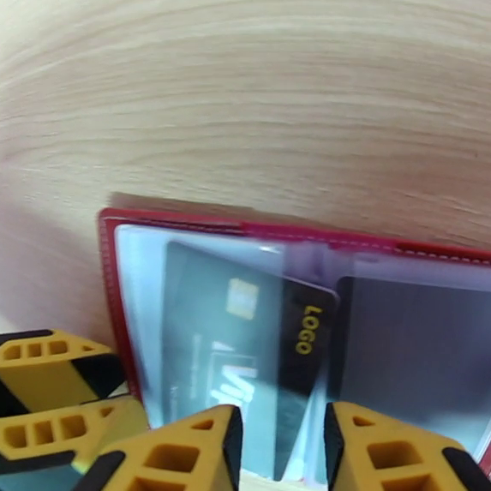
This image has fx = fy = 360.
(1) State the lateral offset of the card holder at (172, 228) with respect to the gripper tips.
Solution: Left by 1.4 in.
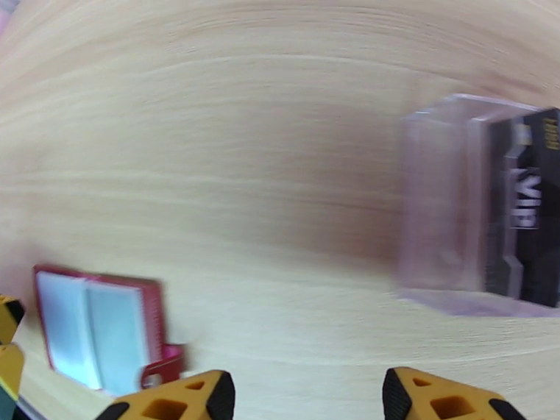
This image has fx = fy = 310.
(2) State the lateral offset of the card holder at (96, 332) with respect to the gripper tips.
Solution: Left by 6.3 in.
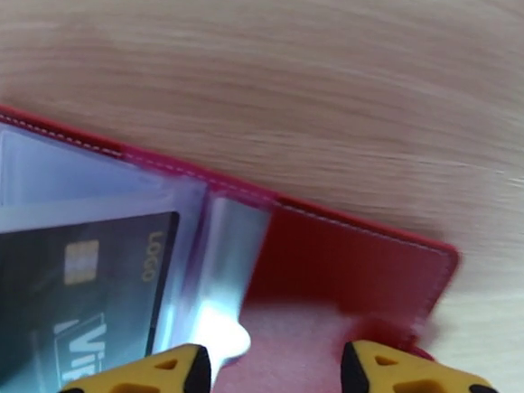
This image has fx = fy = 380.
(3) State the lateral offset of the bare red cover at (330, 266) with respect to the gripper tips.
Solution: Right by 0.6 in.
